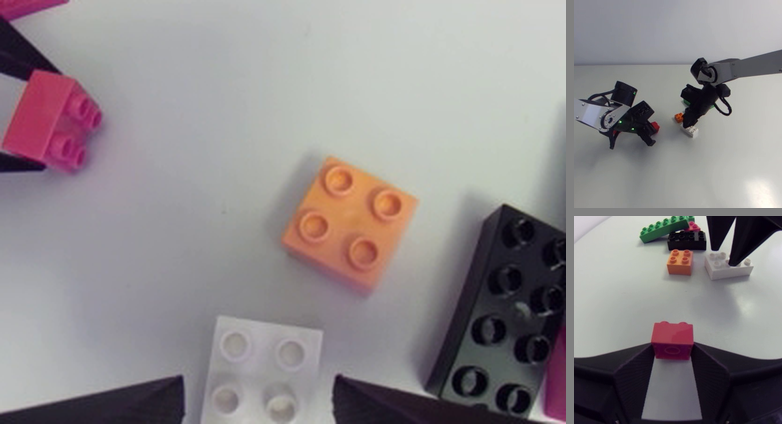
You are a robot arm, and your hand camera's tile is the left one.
3D dist the black eight-stud plastic brick at (x=505, y=306) to the square orange four-stud plastic brick at (x=351, y=222) (centimetres) ... 5.3
the square orange four-stud plastic brick at (x=351, y=222) grasp width (centimetres) ... 3.1
depth reading for the black eight-stud plastic brick at (x=505, y=306) (centimetres) ... 11.2
